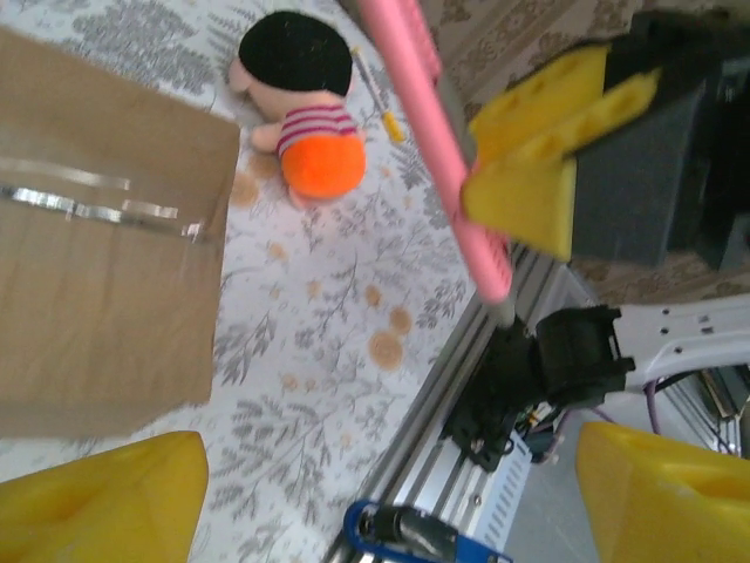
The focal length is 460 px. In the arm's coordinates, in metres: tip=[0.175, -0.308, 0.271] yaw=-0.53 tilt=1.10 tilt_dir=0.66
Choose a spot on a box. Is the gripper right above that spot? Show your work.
Box: pixel (110, 302)
Where the gripper would land: (139, 512)
Gap right in the picture ≈ -0.054 m
Gap up in the picture ≈ 0.058 m
Picture right, in the arm's axes = (cos(yaw), sin(yaw)) = (cos(-0.53), sin(-0.53)) = (0.863, -0.506)
Picture up, in the arm's axes = (-sin(yaw), cos(yaw)) = (0.506, 0.863)
Move = gap right * picture right + gap up * picture up = -0.054 * (0.863, -0.506) + 0.058 * (0.506, 0.863) = (-0.017, 0.077) m
Target = tip + move = (0.175, -0.308) + (-0.017, 0.077) = (0.158, -0.231) m
Distance to move = sqrt((-0.017)^2 + 0.077^2) = 0.079 m
Lined up (within 0.02 m)? 0.079 >= 0.02, so no
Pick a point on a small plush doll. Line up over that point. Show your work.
Small plush doll: pixel (293, 63)
Where the gripper would land: (139, 512)
Gap right in the picture ≈ 0.026 m
Gap up in the picture ≈ 0.349 m
Picture right, in the arm's axes = (cos(yaw), sin(yaw)) = (cos(-0.53), sin(-0.53)) = (0.863, -0.506)
Picture up, in the arm's axes = (-sin(yaw), cos(yaw)) = (0.506, 0.863)
Move = gap right * picture right + gap up * picture up = 0.026 * (0.863, -0.506) + 0.349 * (0.506, 0.863) = (0.199, 0.288) m
Target = tip + move = (0.175, -0.308) + (0.199, 0.288) = (0.374, -0.020) m
Distance to move = sqrt(0.199^2 + 0.288^2) = 0.350 m
Lined up before moving (within 0.02 m)? 0.350 >= 0.02, so no
